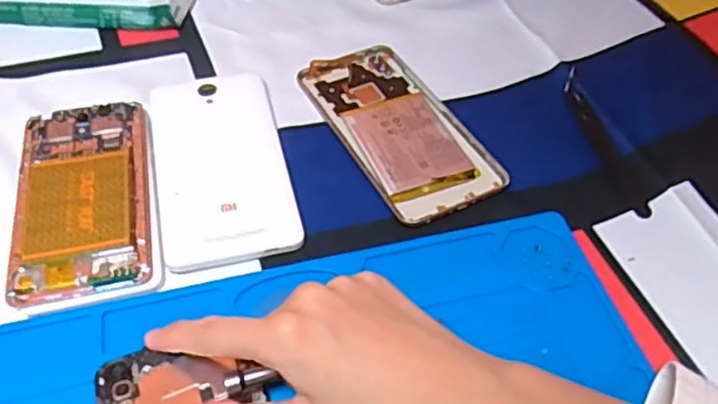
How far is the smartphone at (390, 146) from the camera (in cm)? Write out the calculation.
Edges: (347, 54), (460, 209)
Actual span across the line of sight: about 12.3 cm
Span in pixels = sqrt((460 - 347)^2 + (209 - 54)^2) = 192 px
Focal length: about 660 px
Depth = focal length * actual span / span in pixels = 660 * 12.3 / 192 = 42.3 cm
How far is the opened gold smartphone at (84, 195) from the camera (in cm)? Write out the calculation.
Edges: (84, 106), (83, 302)
Actual span across the line of sight: about 11.1 cm
Span in pixels = sqrt((84 - 83)^2 + (302 - 106)^2) = 196 px
Depth = focal length * actual span / span in pixels = 660 * 11.1 / 196 = 37.4 cm
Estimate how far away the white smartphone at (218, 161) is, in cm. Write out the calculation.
Edges: (203, 79), (237, 262)
Actual span across the line of sight: about 11.3 cm
Span in pixels = sqrt((237 - 203)^2 + (262 - 79)^2) = 186 px
Depth = focal length * actual span / span in pixels = 660 * 11.3 / 186 = 40.1 cm
